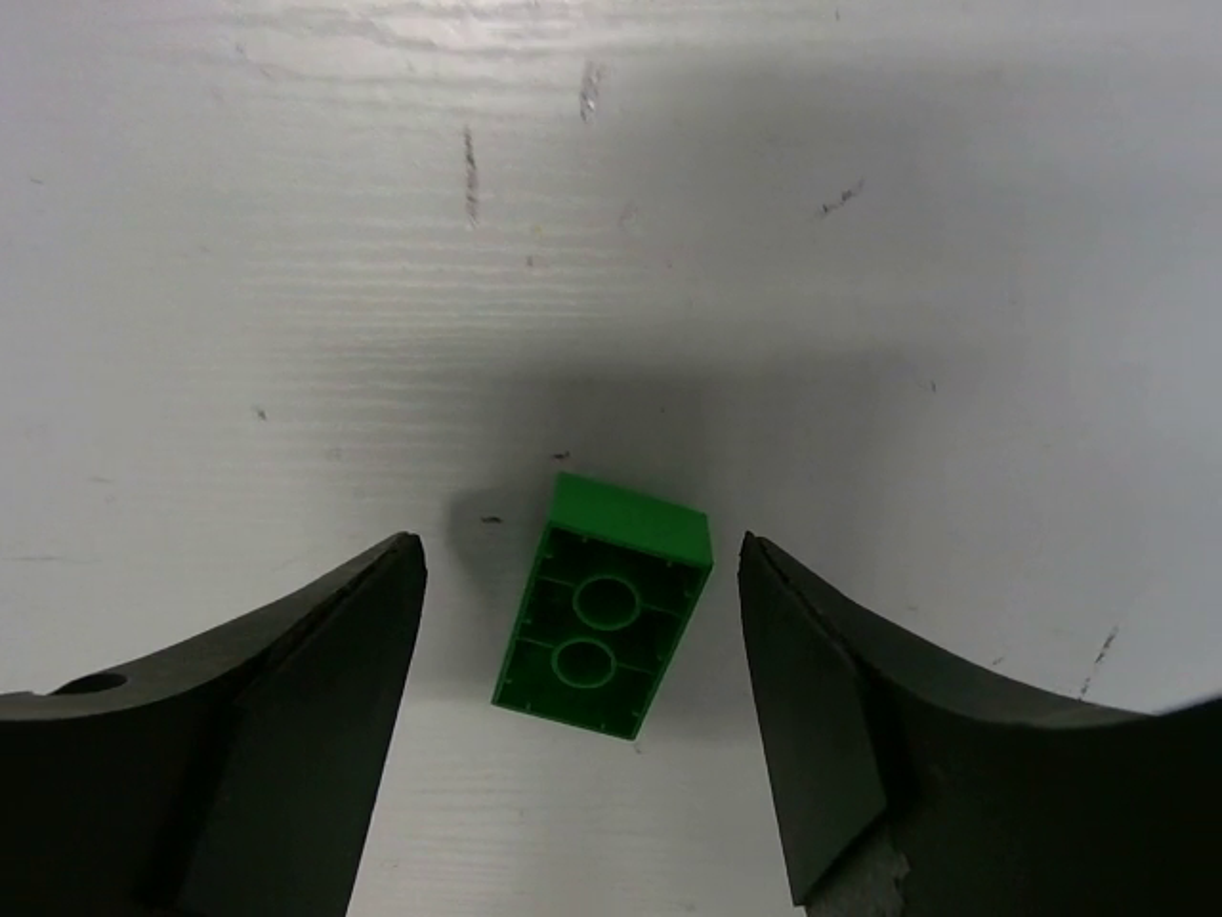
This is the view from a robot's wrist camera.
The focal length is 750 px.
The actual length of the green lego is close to 2.0 inches.
